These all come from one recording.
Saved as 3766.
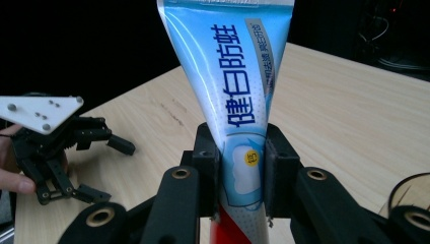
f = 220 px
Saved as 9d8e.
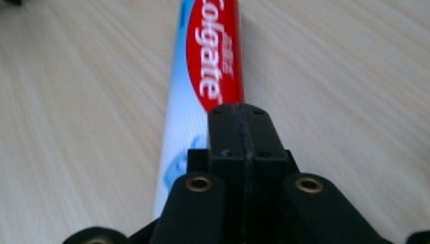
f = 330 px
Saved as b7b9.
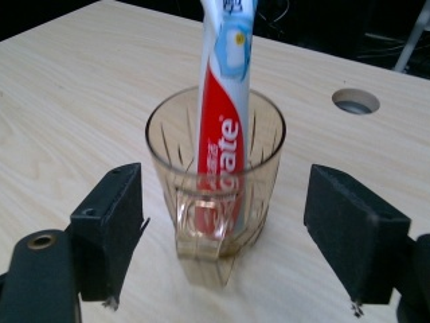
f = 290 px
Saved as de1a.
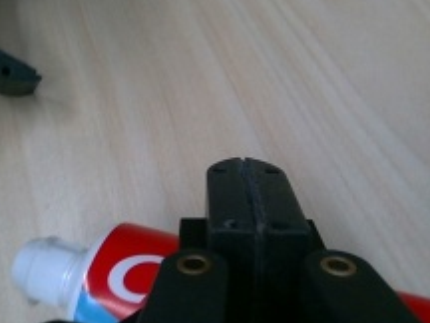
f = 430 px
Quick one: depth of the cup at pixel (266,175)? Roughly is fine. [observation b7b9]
The camera is 16 centimetres from the cup at pixel (266,175).
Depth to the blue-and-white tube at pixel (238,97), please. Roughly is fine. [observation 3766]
Somewhere near 8 centimetres.
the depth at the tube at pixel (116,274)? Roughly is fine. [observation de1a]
About 9 centimetres from the camera.
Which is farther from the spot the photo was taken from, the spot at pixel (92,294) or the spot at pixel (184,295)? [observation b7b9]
The spot at pixel (184,295).
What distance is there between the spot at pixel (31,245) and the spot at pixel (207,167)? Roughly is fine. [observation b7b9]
Roughly 11 centimetres in a straight line.
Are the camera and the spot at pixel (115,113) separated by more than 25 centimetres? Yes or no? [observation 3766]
yes
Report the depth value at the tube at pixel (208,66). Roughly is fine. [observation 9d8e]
Maybe 17 centimetres.
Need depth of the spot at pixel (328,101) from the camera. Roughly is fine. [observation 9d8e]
Estimated at 18 centimetres.
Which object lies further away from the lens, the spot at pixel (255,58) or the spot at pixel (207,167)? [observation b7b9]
The spot at pixel (255,58) is further away.
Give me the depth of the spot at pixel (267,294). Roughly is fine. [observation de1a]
I'd estimate 8 centimetres.
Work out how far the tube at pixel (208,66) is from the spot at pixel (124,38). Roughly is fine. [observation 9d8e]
Somewhere around 9 centimetres.
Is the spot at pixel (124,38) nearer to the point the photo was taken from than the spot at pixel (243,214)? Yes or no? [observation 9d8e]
no
